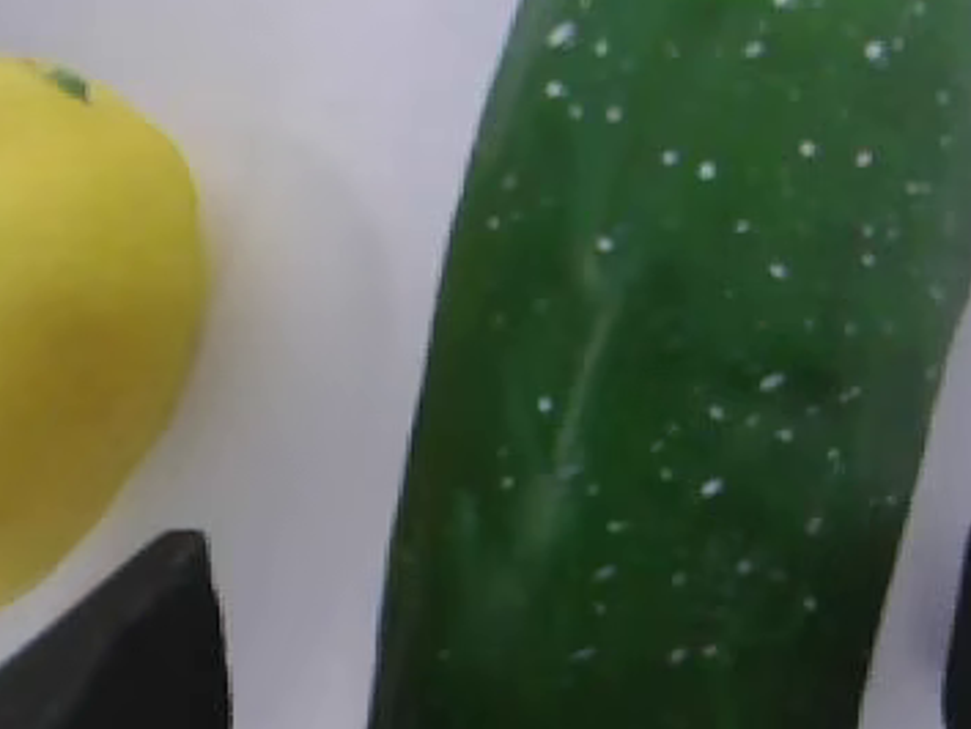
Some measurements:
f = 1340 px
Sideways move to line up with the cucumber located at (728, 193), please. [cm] right: 1.1 cm
